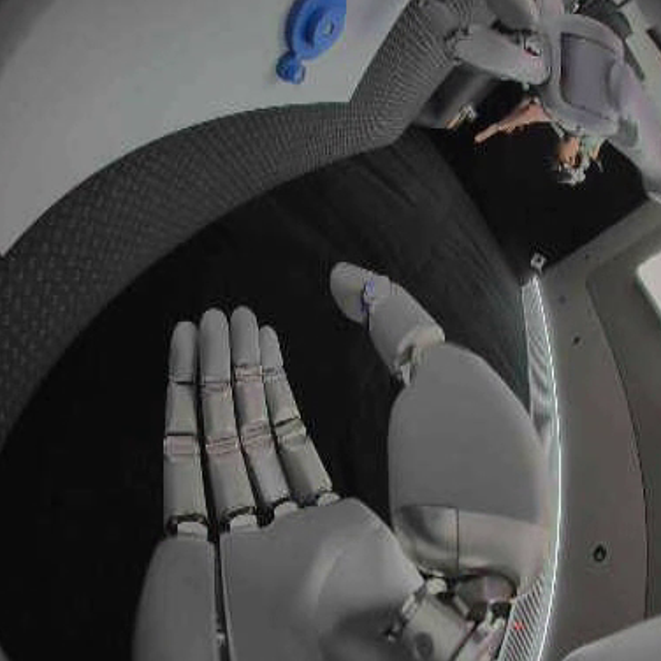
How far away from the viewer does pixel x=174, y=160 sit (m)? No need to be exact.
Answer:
Approx. 0.16 m
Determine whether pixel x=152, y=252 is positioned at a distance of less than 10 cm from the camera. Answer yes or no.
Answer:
No
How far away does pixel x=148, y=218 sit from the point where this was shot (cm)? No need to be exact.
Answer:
Approx. 17 cm
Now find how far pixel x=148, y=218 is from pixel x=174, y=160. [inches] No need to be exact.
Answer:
Approx. 2 in
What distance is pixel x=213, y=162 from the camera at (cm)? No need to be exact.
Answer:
Approx. 20 cm
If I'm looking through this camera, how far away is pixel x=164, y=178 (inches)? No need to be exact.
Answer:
Approx. 6 in
